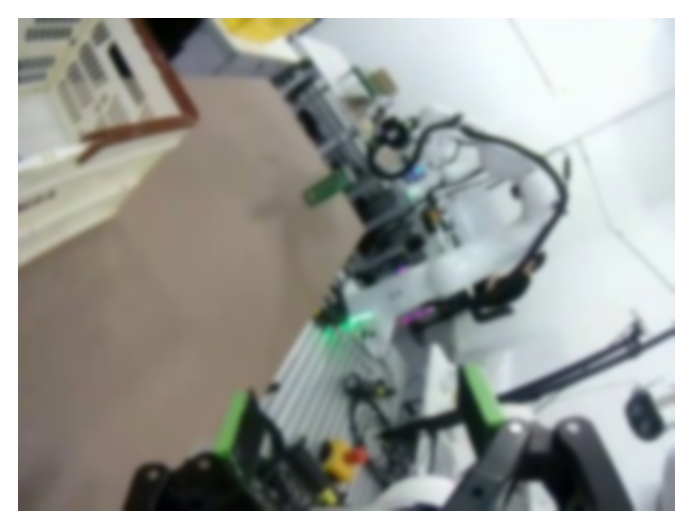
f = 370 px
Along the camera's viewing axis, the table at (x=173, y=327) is 50 cm out.
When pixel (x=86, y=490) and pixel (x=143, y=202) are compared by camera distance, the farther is pixel (x=143, y=202).
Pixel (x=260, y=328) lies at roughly 68 cm from the camera.
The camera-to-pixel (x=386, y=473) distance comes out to 96 cm.
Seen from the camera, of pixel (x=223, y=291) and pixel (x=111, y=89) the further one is pixel (x=223, y=291).
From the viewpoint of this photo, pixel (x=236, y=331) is 62 cm away.
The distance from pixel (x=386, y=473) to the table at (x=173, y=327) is 77 cm.
